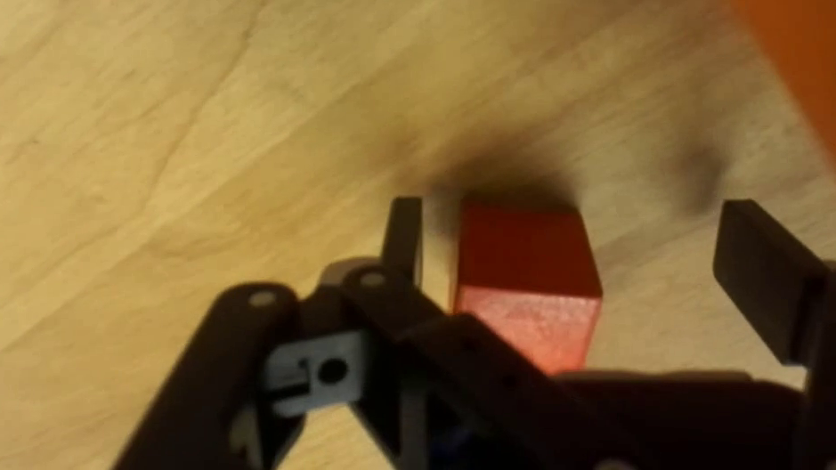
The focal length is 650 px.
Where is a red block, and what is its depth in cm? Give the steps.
Position in the image: (531, 279)
Opposite edges: (455, 278), (602, 290)
Size in the image = √((602 − 455)² + (290 − 278)²) = 147 px
Real size ≈ 3.3 cm
Distance from the camera = focal length × real size / size in the image = 650 × 3.3 / 147 = 14.6 cm
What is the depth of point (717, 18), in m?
0.15
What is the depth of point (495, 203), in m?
0.17
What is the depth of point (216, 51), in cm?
15.3
